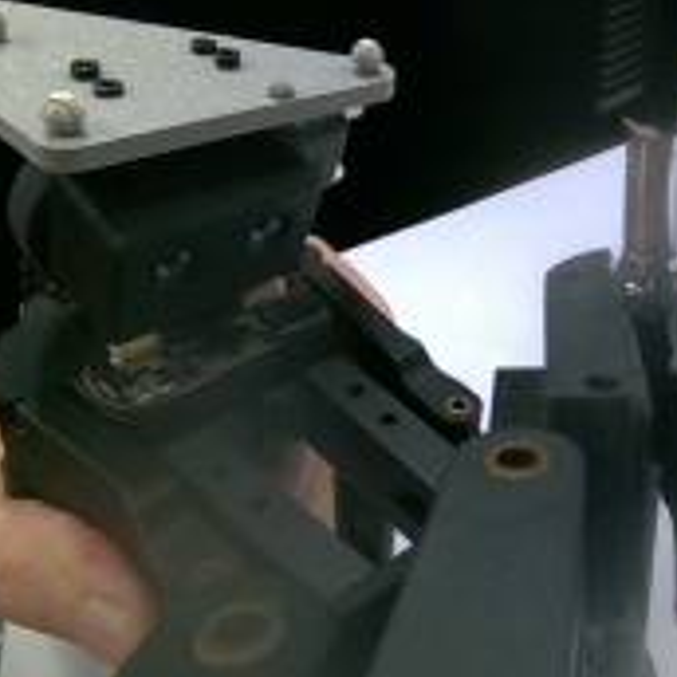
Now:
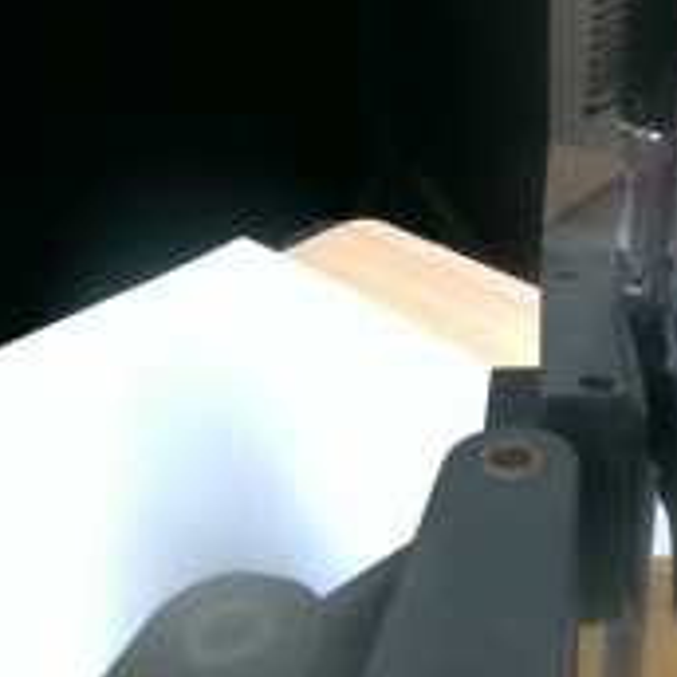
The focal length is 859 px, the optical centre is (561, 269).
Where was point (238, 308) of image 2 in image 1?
out of view
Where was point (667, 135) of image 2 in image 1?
on the gripper
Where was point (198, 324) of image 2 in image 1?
out of view
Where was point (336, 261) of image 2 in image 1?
out of view
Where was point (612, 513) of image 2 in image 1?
on the gripper
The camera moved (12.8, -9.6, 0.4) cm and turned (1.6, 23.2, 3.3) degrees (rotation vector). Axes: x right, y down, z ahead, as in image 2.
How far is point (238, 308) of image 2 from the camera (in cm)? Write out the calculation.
In image 1: out of view, so can't triangulate
Depth ≈ 53.2 cm
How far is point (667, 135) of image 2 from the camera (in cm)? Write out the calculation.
In image 1: it moves with the camera, so can't triangulate
Depth ≈ 8.6 cm
